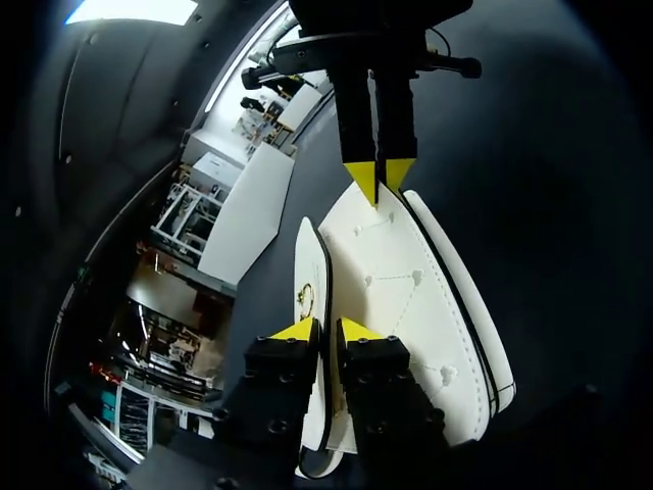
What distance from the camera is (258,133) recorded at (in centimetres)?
494.1

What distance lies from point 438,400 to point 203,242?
3.876 meters

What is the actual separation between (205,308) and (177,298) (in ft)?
2.132

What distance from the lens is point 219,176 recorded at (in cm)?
437.0

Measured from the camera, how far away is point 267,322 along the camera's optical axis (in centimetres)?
35.5

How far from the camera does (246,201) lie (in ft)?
1.626

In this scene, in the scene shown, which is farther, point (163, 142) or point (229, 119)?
point (229, 119)

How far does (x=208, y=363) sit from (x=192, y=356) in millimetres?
479

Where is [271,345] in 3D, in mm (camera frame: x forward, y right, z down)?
(82, -23, 43)

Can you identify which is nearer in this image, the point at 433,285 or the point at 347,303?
the point at 433,285

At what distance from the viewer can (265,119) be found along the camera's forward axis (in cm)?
469.3

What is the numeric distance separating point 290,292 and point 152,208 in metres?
4.874

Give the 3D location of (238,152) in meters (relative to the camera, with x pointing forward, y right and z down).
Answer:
(5.043, -2.331, -2.401)

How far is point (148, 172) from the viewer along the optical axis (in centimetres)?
342.9

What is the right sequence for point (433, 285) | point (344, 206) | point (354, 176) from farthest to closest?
point (344, 206) → point (354, 176) → point (433, 285)

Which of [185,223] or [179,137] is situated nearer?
[185,223]

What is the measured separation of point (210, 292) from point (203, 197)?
190.5cm

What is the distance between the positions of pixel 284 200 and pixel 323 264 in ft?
1.573

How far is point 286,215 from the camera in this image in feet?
1.754

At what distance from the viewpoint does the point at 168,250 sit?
9.017 feet

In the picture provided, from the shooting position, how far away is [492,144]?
0.450 feet

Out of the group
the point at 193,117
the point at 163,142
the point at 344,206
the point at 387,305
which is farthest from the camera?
the point at 193,117

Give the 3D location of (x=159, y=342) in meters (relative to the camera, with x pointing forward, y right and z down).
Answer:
(3.106, -3.430, 2.046)
